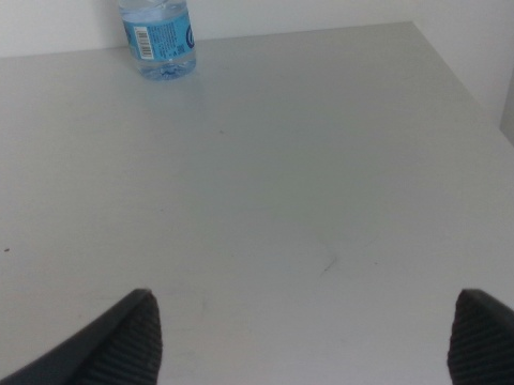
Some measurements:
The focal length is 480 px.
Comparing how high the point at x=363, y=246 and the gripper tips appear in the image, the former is higher.
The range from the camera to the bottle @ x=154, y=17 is 48.5 centimetres.
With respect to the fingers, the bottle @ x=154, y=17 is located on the left.
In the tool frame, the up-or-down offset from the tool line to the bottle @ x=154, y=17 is 6.6 centimetres up.
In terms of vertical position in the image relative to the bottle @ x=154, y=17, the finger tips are further down.
